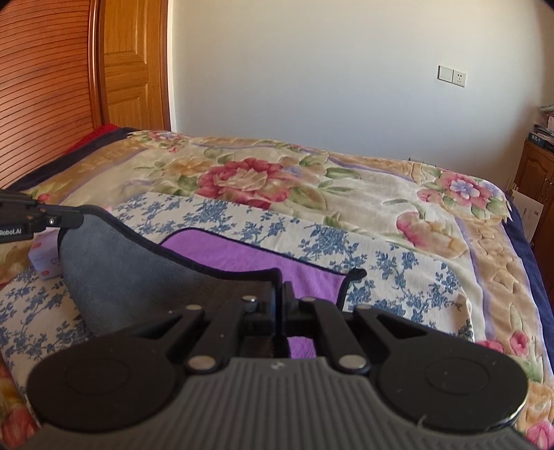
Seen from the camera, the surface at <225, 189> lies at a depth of 23 in.
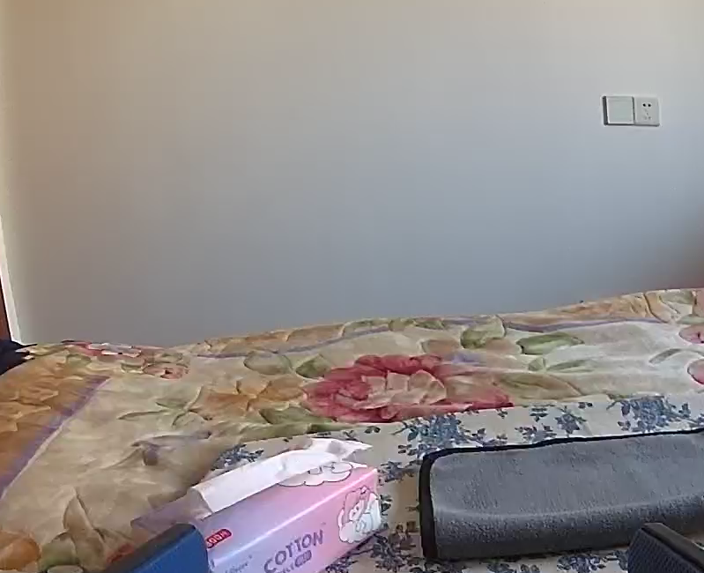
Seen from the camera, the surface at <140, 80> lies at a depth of 70 in.
